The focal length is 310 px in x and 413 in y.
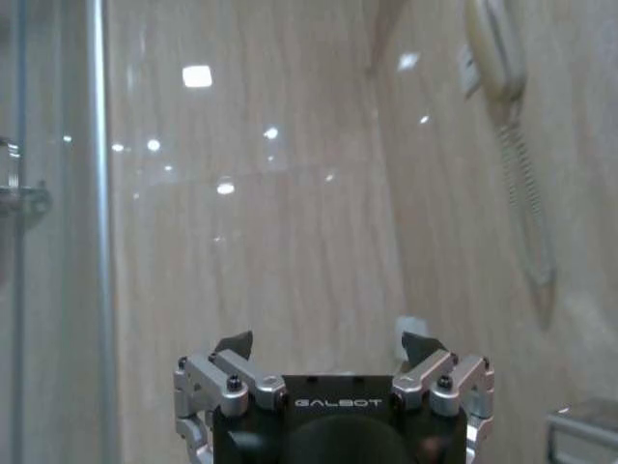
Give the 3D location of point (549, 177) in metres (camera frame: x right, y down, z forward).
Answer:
(0.460, -0.085, 0.604)

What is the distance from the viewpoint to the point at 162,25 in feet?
4.179

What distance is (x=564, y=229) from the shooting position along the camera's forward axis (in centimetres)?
58.3

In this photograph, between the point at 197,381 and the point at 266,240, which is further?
the point at 266,240

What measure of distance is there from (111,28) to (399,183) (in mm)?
1227

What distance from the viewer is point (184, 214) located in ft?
3.912

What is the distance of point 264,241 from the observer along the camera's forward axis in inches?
48.30

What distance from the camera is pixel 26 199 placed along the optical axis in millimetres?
1101

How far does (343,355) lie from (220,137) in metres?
0.807

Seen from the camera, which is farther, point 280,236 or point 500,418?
point 280,236

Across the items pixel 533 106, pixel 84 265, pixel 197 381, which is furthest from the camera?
pixel 84 265

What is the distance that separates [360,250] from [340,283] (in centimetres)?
13.4

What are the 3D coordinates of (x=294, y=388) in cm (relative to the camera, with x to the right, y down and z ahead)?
(-0.9, 5.6, 15.3)

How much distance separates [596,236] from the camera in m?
0.530

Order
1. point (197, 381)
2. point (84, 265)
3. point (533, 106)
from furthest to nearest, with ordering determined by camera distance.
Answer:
1. point (84, 265)
2. point (533, 106)
3. point (197, 381)

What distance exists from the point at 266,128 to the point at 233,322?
23.64 inches

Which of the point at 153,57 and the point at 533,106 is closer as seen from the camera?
the point at 533,106

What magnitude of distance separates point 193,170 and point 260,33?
0.535 m

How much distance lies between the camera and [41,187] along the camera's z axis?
1.116 m

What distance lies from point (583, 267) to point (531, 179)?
0.520ft

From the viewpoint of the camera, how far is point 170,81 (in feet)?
4.118

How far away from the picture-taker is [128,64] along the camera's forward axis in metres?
1.233

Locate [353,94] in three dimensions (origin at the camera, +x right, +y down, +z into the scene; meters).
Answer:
(0.183, -0.470, 1.387)
